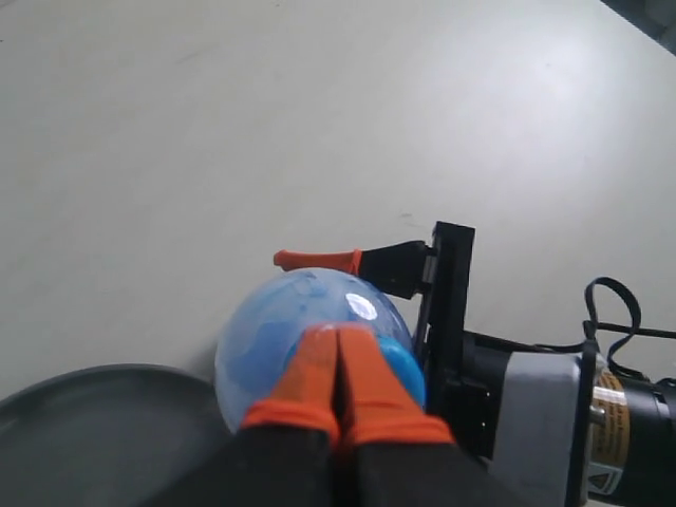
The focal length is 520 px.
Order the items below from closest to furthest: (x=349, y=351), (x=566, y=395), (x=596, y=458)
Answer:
(x=349, y=351) → (x=566, y=395) → (x=596, y=458)

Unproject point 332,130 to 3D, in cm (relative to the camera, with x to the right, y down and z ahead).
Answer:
(-0.4, -9.1, 47.5)

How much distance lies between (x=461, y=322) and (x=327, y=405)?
0.503 feet

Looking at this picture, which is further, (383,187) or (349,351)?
(383,187)

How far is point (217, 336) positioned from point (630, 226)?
0.401 metres

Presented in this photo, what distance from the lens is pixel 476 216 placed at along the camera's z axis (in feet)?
1.548

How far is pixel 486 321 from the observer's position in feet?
1.409

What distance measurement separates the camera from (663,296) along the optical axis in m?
0.483

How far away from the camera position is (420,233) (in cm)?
45.0

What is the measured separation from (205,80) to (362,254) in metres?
0.293

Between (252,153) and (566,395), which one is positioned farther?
(252,153)

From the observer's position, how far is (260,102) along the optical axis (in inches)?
18.50

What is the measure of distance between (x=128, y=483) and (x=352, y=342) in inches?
11.37

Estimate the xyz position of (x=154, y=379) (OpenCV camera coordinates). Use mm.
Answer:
(-119, 98, 345)

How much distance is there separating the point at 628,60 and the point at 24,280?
65.4cm

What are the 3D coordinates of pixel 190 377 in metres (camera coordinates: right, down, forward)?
(-0.096, 0.098, 0.346)

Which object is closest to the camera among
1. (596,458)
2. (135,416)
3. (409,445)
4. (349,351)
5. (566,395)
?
(409,445)

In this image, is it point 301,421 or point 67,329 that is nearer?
point 301,421

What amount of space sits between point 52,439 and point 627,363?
17.23 inches

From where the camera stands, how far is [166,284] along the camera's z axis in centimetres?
38.3

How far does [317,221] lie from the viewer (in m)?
0.433

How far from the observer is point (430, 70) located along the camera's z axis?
1.756 ft

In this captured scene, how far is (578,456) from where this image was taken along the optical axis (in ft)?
0.545
